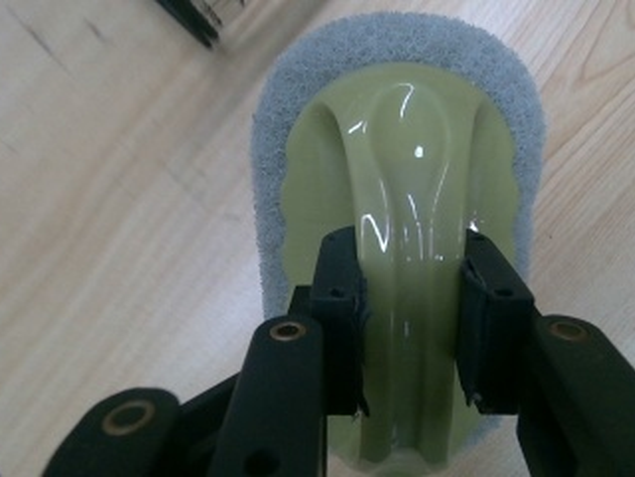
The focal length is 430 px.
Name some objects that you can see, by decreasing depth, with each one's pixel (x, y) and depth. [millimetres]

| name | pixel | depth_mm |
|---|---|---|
| black plastic part | [497, 309] | 92 |
| black plastic part | [336, 301] | 91 |
| black plastic part | [126, 434] | 67 |
| black plastic part | [274, 424] | 65 |

